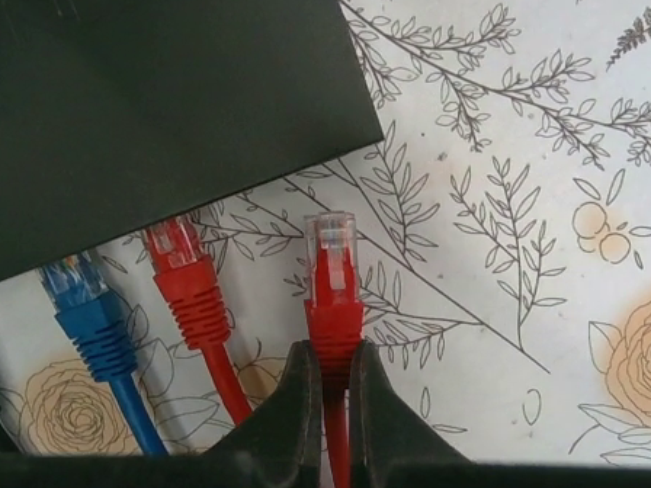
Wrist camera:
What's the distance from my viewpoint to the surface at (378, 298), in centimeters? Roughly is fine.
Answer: roughly 16 centimeters
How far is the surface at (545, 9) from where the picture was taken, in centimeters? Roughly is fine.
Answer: roughly 14 centimeters
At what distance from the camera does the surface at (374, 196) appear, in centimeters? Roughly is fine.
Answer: roughly 15 centimeters
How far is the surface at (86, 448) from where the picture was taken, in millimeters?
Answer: roughly 168 millimeters
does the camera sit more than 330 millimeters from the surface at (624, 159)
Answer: nope
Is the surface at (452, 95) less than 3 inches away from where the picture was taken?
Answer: nope
